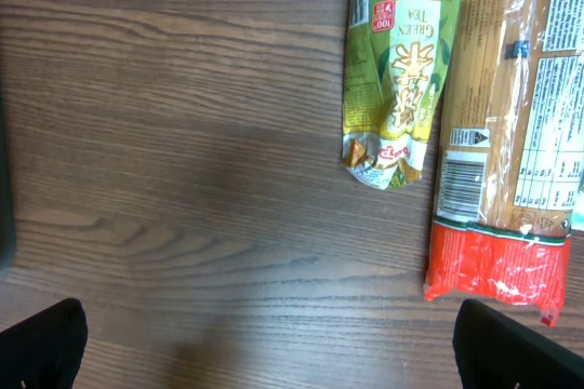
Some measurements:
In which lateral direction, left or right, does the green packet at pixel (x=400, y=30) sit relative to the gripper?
Right
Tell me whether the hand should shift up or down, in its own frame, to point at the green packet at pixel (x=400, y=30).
Up
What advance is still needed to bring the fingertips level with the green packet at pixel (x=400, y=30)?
About 5.3 in
